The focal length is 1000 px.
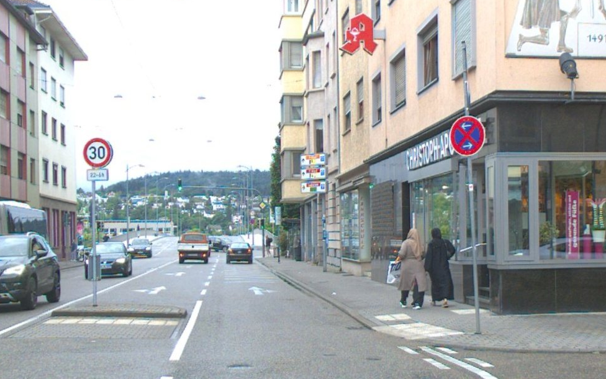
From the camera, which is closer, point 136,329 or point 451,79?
point 136,329

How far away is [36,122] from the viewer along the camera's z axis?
6626 centimetres

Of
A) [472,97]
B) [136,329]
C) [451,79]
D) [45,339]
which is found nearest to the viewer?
[45,339]

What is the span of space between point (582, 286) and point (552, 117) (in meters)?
2.97

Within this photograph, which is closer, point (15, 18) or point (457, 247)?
point (457, 247)

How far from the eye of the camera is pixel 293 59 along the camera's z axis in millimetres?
61819

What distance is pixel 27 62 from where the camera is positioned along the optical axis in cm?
6202

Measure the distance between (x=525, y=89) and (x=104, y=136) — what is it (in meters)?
8.58

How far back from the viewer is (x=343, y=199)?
4205 cm

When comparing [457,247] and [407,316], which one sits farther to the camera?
[457,247]

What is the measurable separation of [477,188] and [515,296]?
331cm

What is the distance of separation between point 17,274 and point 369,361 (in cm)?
1170

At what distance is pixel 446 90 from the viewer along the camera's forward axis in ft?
72.5

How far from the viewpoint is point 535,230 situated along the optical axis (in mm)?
17783

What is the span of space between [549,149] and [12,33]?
45.8 meters

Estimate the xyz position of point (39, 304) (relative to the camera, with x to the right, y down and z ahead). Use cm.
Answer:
(-568, 236, 2203)

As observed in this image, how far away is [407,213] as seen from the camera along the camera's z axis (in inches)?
1089

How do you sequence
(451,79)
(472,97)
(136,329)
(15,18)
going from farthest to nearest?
(15,18), (451,79), (472,97), (136,329)

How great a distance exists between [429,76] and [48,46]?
47233 mm

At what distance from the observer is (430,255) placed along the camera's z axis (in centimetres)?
2012

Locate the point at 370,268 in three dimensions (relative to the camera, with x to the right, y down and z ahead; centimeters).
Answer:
(245, 275, 3642)

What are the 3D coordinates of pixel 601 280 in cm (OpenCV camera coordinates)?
(543, 157, 1790)

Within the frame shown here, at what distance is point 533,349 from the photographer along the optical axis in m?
13.6
